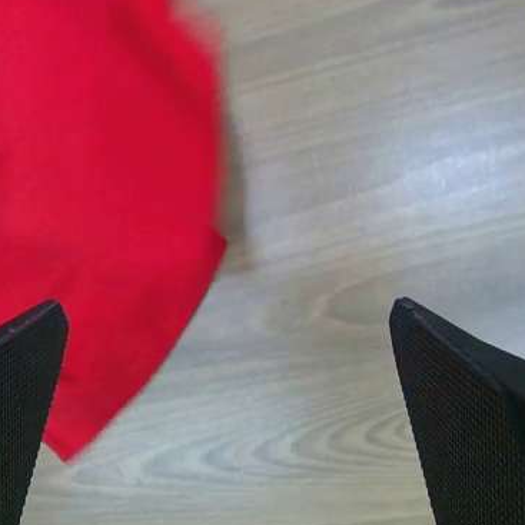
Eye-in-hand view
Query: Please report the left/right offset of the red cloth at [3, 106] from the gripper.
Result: Left 129 mm.
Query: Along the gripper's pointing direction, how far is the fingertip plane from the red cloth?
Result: 179 mm.
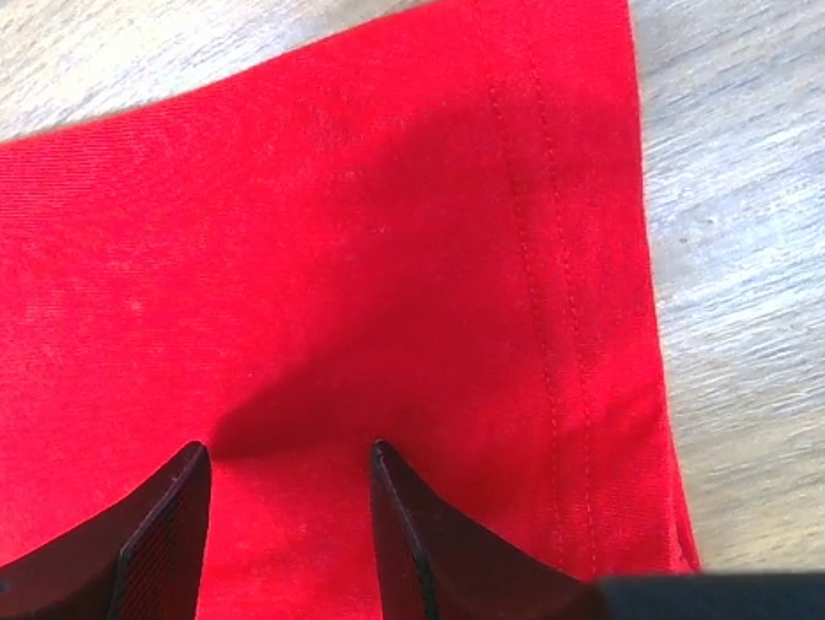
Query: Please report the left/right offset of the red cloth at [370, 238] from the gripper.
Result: Right 17 mm.
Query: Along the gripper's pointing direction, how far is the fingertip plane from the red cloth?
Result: 21 mm.
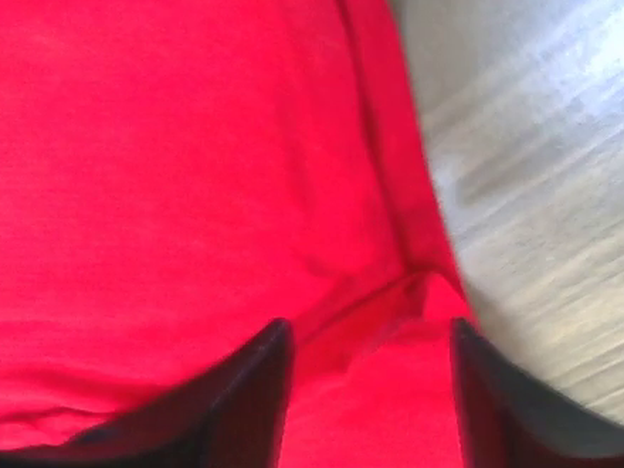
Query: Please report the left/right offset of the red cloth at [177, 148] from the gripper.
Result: Left 58 mm.
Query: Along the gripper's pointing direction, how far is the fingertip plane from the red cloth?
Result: 53 mm.
